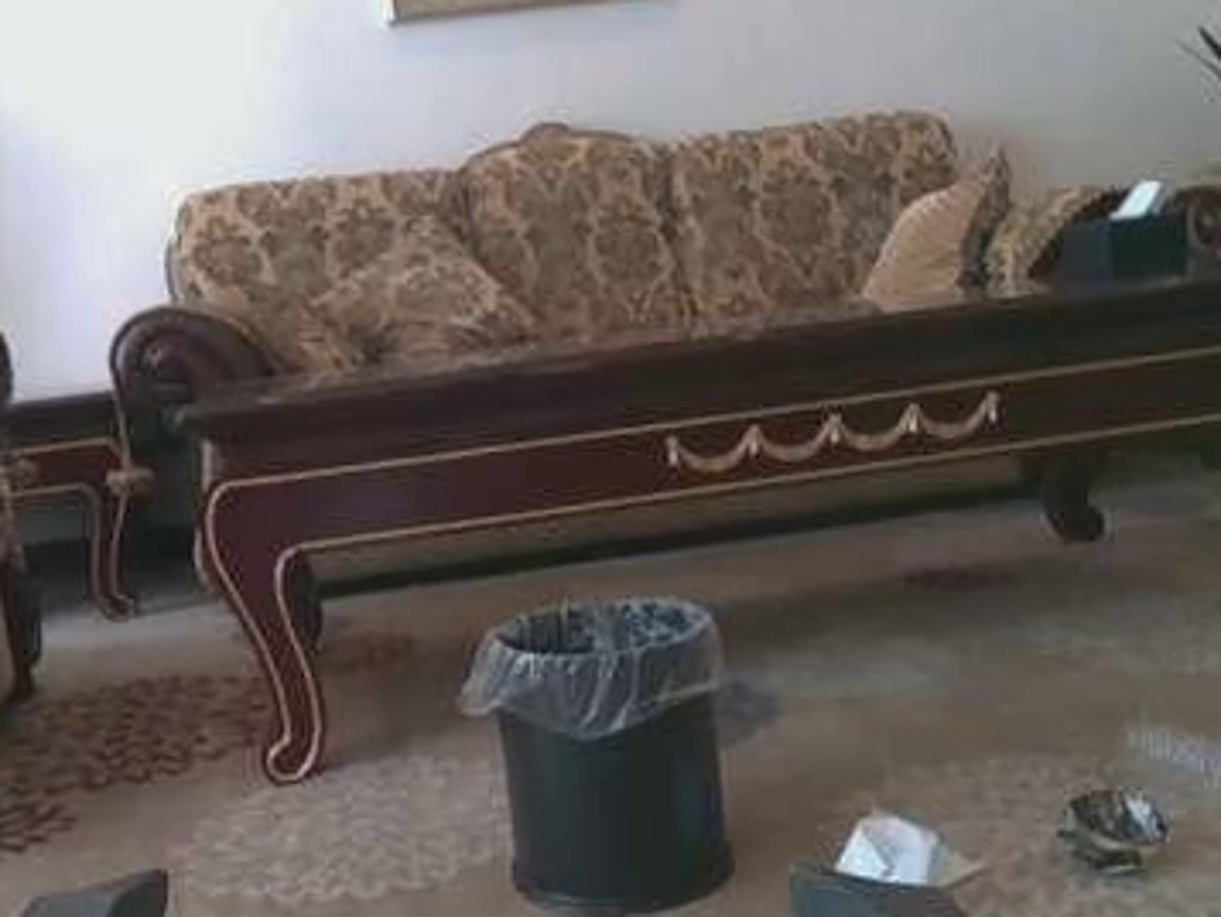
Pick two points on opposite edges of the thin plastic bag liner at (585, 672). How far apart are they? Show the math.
Real span: about 23.9 cm
Edges: (467, 684), (719, 659)
Span in the image = sqrt((719 - 467)^2 + (684 - 659)^2) = 253 px
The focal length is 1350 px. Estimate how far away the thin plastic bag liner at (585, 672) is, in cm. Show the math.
Depth = focal length * real span / span in the image = 1350 * 23.9 / 253 = 127.5 cm
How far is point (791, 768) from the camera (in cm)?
161.0
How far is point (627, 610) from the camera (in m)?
1.433
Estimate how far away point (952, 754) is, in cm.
157.9
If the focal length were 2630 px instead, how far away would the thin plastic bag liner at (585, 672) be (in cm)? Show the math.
Depth = focal length * real span / span in the image = 2630 * 23.9 / 253 = 248.4 cm
